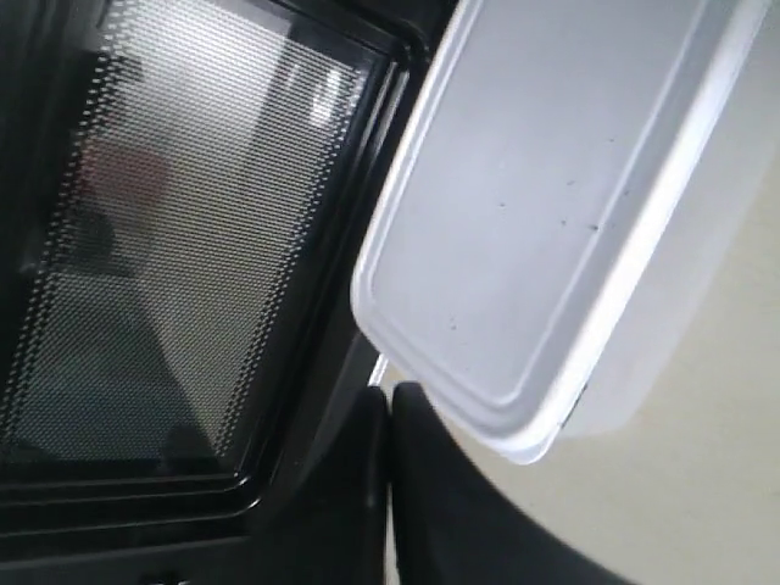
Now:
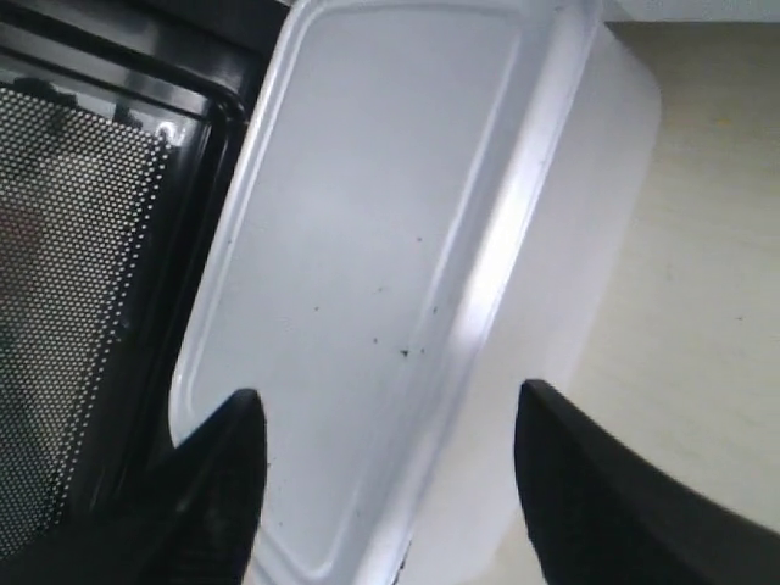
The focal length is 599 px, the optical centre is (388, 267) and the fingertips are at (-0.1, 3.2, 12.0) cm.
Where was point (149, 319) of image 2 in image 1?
[326, 237]
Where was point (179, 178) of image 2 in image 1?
[366, 108]
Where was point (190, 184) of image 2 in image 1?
[374, 114]
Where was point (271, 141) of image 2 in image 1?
[458, 64]
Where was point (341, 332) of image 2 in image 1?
[530, 219]
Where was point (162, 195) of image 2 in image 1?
[351, 124]
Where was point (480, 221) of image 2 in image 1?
[675, 119]
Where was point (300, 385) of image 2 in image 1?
[484, 265]
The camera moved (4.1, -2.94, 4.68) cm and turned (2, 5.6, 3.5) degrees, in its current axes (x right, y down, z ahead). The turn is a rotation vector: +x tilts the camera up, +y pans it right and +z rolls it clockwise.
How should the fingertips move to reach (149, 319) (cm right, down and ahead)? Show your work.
Match in image 1: (326, 237)
Lens distortion: small
With the camera's turn undone = (326, 237) rotated by (-2, -5.6, -3.5) degrees = (265, 263)
Parallax in x = 265 - 149 = 116 px
Pixels from centre = 265 - 388 = -123 px
Depth = (focal length · move right - pixels from centre · move ahead) / parallax = (599 · 4.1 - (-123) · 4.68) / 116 = (2455.9 - (-575.64)) / 116 = 3031.54 / 116 = 26.1 cm
Right of the camera = (x - centre x) · depth / focal length = (149 - 388) · 26.1 / 599 = -10.4 cm
Down from the camera = (y - centre y) · depth / focal length = (319 - 267) · 26.1 / 599 = 2.3 cm
Offset = (right, down, depth) - fingertips = (-10.4, 2.3, 26.1) - (-0.1, 3.2, 12.0) = (-10.3, -0.9, 14.1) cm
Would closing now pinch that exact spot? no
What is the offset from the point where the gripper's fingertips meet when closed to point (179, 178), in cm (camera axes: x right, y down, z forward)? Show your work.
Match in image 1: (366, 108)
Lens distortion: small
With the camera's turn undone = (366, 108) rotated by (-2, -5.6, -3.5) degrees = (298, 132)
Parallax in x = 298 - 179 = 119 px
Pixels from centre = 298 - 388 = -90 px
Depth = (focal length · move right - pixels from centre · move ahead) / parallax = (599 · 4.1 - (-90) · 4.68) / 119 = (2455.9 - (-421.2)) / 119 = 2877.1 / 119 = 24.2 cm
Right of the camera = (x - centre x) · depth / focal length = (179 - 388) · 24.2 / 599 = -8.4 cm
Down from the camera = (y - centre y) · depth / focal length = (178 - 267) · 24.2 / 599 = -3.6 cm
Offset = (right, down, depth) - fingertips = (-8.4, -3.6, 24.2) - (-0.1, 3.2, 12.0) = (-8.3, -6.8, 12.2) cm
Would closing now pinch that exact spot? no
